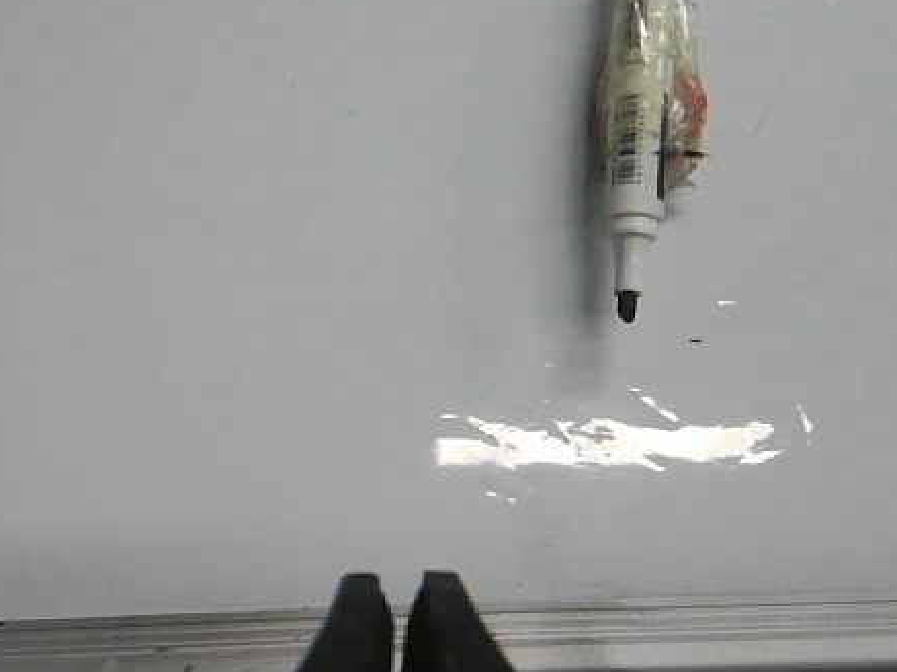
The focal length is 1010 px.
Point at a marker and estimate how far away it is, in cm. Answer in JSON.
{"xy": [635, 82], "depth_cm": 25.4}
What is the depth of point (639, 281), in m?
0.25
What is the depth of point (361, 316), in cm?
26.8
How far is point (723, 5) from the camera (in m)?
0.28
